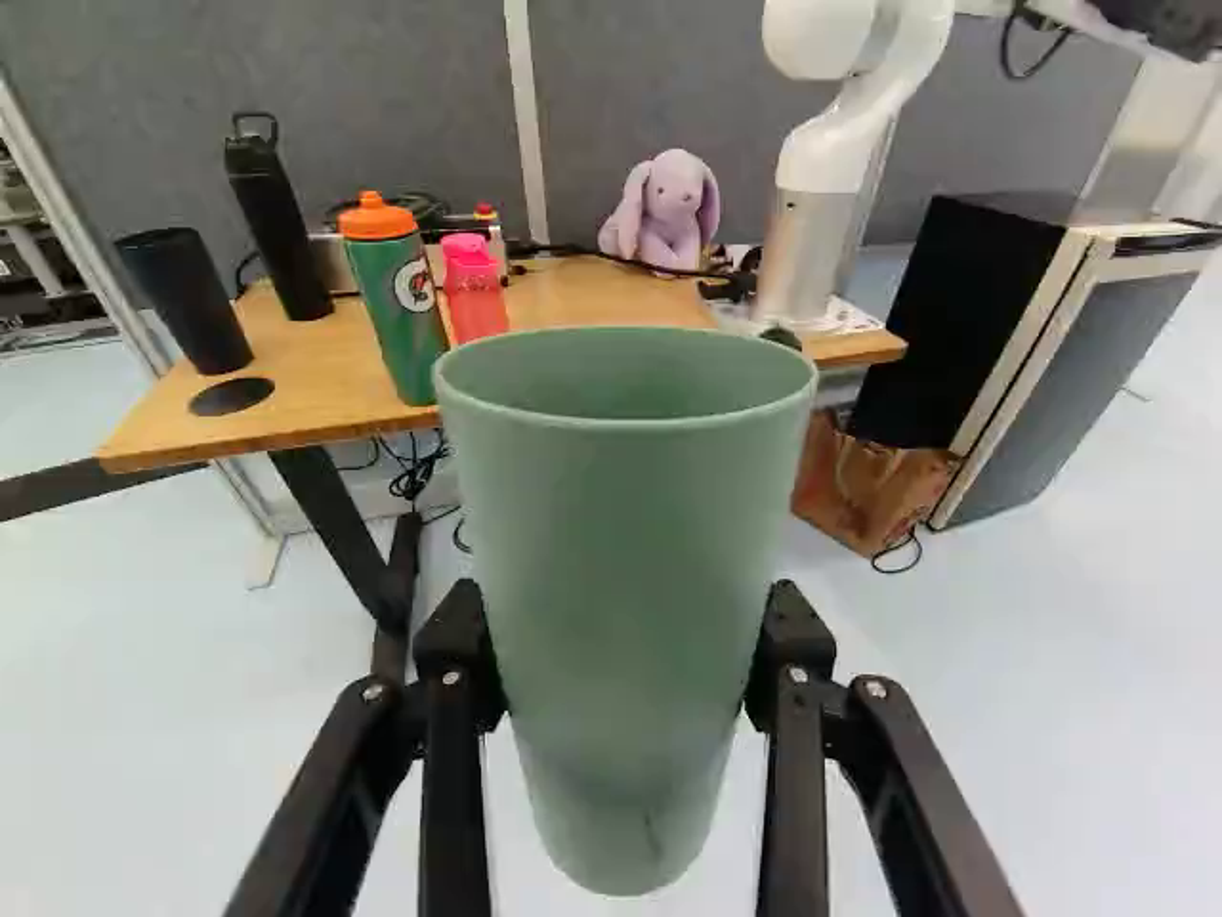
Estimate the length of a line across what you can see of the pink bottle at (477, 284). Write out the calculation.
Actual size ≈ 6.1 cm
Edge pixels: (445, 290), (499, 281)
Size in the image = √((499 − 445)² + (290 − 281)²) = 55 px
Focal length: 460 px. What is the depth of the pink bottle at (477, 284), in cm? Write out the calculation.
Distance = focal length × actual size / size in the image = 460 × 6.1 / 55 = 51.0 cm
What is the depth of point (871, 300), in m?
1.387
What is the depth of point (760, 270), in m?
0.710
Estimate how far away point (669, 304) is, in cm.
78.2
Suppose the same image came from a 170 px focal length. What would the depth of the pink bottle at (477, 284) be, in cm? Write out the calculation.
Distance = focal length × actual size / size in the image = 170 × 6.1 / 55 = 18.9 cm
